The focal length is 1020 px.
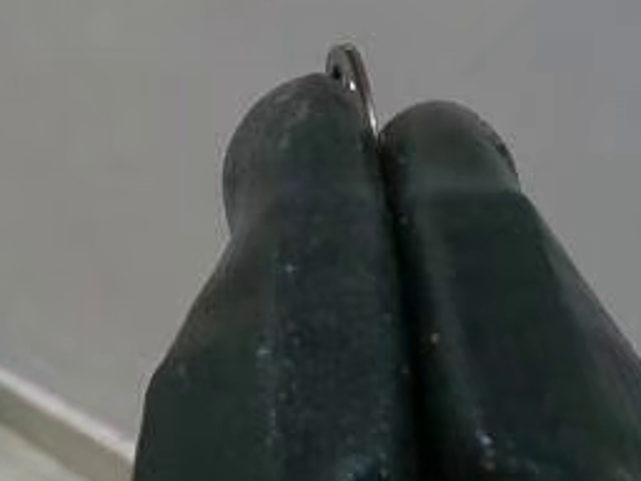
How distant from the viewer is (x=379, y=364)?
0.063 metres

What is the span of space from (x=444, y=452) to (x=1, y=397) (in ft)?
3.884

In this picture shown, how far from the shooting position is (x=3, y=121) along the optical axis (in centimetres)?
87.0

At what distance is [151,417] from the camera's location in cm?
6.5

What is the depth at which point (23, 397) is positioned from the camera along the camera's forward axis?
1138mm

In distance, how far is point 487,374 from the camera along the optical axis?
0.205 feet

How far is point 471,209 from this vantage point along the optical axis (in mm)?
74

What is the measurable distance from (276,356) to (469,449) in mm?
12

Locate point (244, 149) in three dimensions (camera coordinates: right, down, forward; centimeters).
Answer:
(-0.7, -0.8, 8.8)

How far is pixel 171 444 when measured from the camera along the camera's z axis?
6.1cm

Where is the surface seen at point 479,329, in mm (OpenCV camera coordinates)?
(10, 5, 65)

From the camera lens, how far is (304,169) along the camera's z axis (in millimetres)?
78

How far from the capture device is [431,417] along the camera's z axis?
0.206 feet

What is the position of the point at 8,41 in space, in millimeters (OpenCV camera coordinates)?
(-256, -163, 809)

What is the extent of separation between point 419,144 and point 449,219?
0.014 meters
